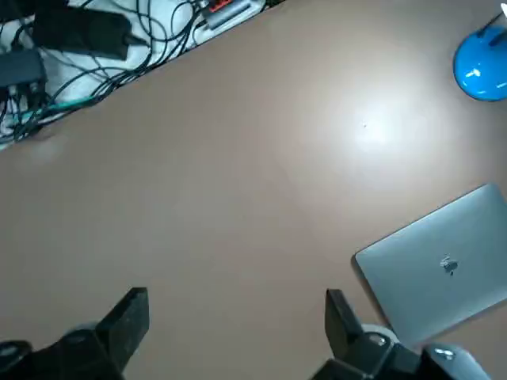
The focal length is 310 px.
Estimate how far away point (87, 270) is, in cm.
62.6
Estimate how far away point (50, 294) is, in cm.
62.9
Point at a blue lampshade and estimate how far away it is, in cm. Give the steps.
Pixel: (481, 55)
Opposite edges: (480, 30), (480, 100)
Span in the image = 100 − 30 = 70 px
True span ≈ 12.9 cm
Depth = focal length × true span / span in the image = 310 × 12.9 / 70 = 57.1 cm
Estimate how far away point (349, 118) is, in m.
0.60
